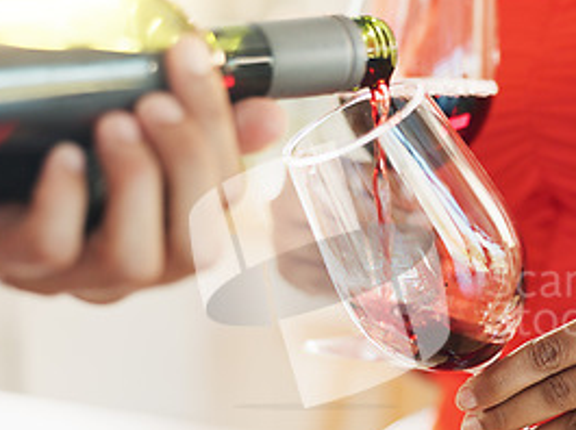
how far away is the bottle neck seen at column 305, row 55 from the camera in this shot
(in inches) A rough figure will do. 23 in
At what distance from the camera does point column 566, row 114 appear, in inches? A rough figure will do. 32 in
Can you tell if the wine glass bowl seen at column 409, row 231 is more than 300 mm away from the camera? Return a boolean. true
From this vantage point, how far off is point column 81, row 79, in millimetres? 543 mm
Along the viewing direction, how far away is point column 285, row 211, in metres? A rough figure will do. 0.66 m
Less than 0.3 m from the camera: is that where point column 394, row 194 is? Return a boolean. false
